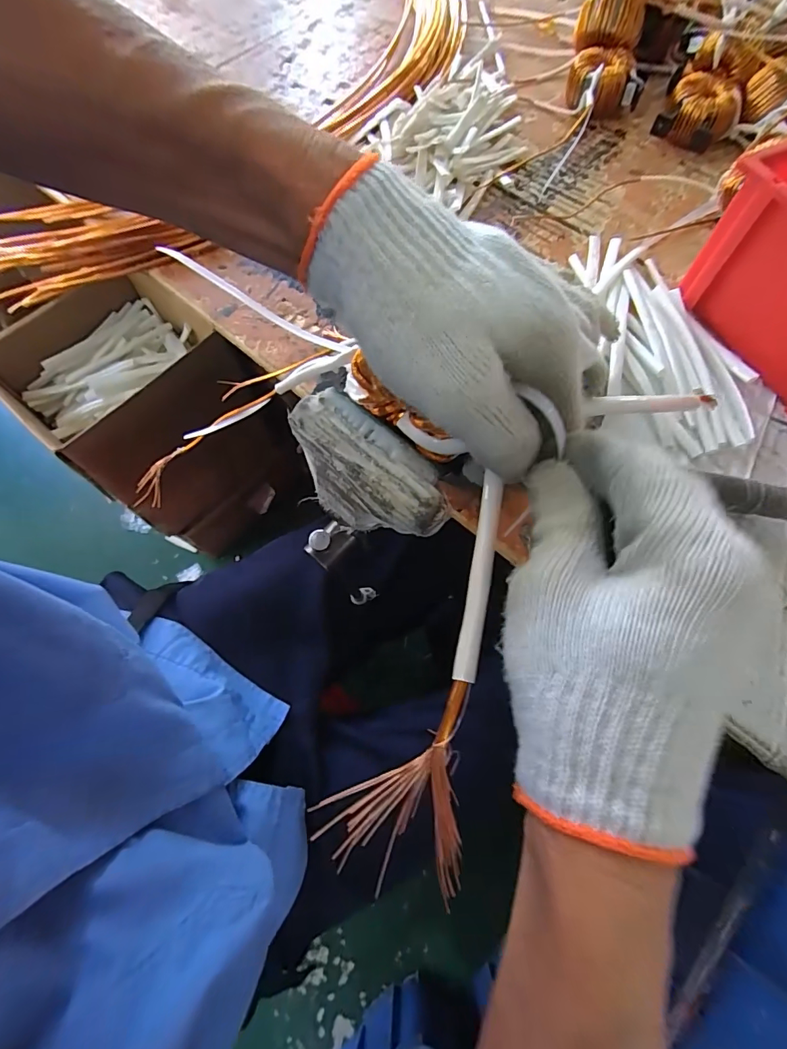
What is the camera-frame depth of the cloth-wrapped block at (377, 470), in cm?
26.0
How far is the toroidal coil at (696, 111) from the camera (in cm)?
51.5
